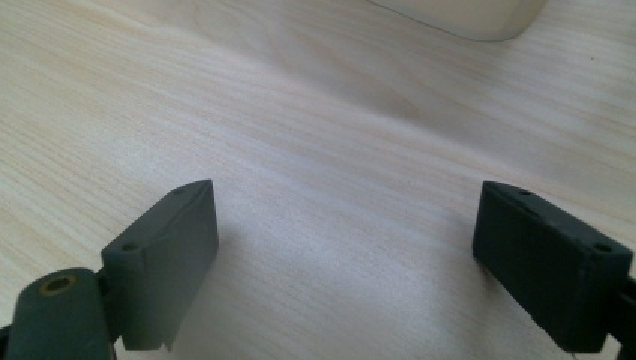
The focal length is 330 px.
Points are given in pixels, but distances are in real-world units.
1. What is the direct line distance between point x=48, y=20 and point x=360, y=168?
17.7 cm
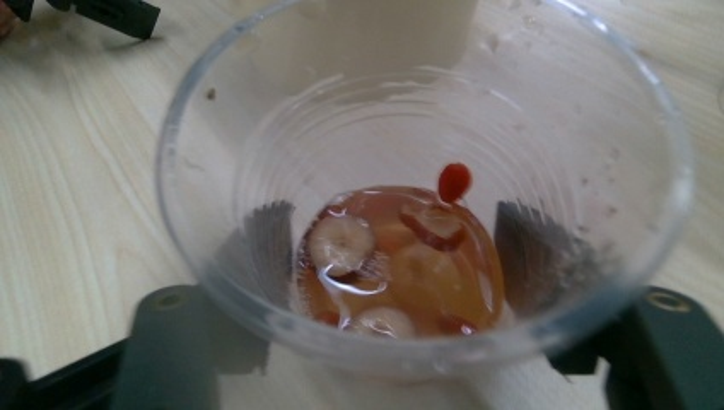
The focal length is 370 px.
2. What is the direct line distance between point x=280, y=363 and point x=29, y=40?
29.2 cm
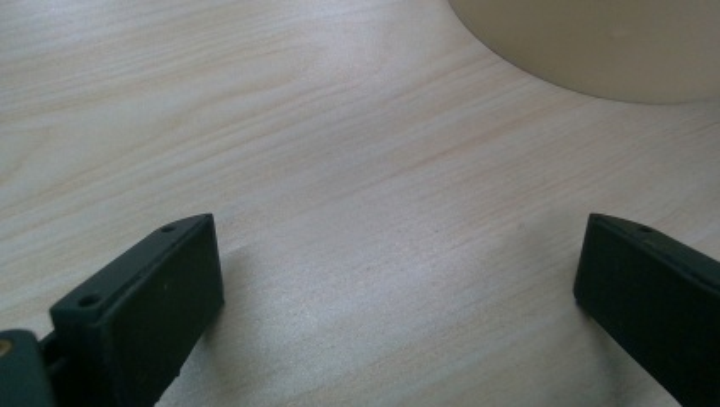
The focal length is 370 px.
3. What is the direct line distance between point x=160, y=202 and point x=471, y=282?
10.0 cm
